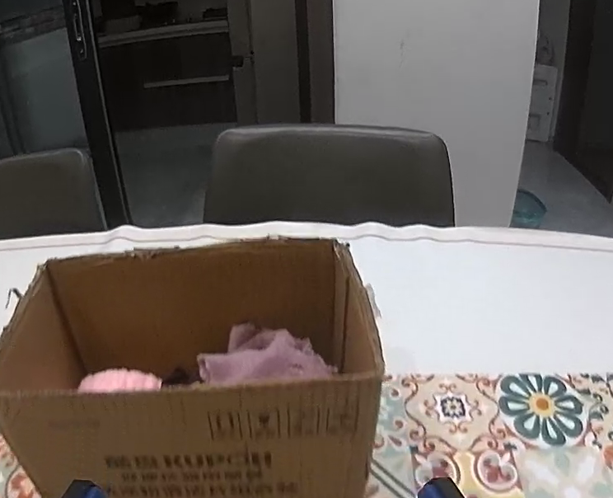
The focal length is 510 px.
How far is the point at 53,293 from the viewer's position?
14.60 inches

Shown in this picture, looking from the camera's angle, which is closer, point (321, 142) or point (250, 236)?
point (250, 236)

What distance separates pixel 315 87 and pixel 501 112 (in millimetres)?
563

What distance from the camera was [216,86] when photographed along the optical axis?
132.23 inches

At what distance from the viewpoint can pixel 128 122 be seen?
346.3 cm

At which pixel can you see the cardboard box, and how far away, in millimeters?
[204, 450], 274 millimeters

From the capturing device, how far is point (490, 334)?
520 millimetres

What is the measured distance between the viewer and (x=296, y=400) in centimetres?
25.7

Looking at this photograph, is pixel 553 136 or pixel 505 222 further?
pixel 553 136

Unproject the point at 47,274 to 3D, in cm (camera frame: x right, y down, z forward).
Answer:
(-20.2, 1.3, 36.2)

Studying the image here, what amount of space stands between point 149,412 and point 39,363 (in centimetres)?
13.3

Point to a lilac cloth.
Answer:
[264, 354]

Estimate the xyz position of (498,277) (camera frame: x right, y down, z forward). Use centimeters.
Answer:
(24.4, 2.9, 61.7)

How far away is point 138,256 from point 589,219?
2.684 meters

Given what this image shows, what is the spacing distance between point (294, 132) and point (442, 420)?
1.627 ft

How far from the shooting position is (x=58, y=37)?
144.0 cm

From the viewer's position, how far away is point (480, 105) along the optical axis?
56.91 inches

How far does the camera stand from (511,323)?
21.15 inches

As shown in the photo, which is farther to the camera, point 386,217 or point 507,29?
point 507,29
